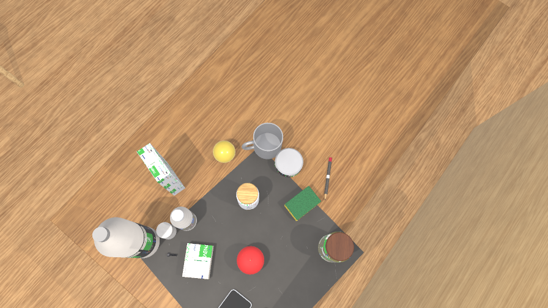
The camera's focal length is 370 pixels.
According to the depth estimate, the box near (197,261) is 102.9 centimeters from the camera.
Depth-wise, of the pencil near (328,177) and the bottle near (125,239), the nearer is the bottle.
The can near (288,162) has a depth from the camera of 111.1 centimeters.
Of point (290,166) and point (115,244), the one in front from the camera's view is point (115,244).
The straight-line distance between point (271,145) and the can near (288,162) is 8.6 centimeters.
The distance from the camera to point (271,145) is 115.7 centimeters.
